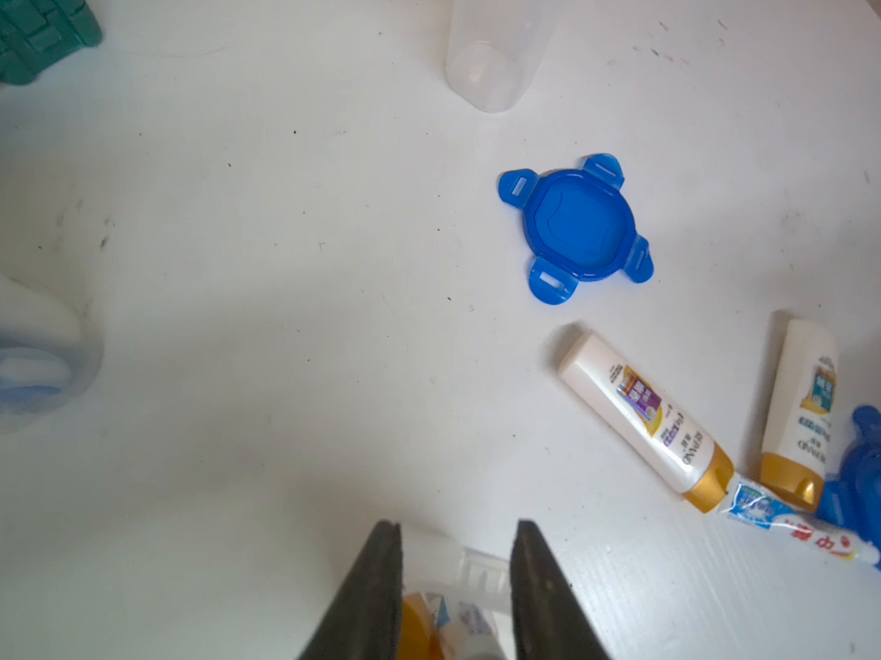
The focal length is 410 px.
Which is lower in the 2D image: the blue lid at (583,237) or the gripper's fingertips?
the gripper's fingertips
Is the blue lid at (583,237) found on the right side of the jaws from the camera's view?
yes
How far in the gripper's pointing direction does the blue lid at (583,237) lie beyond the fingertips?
228 mm
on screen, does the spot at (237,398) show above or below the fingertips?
above
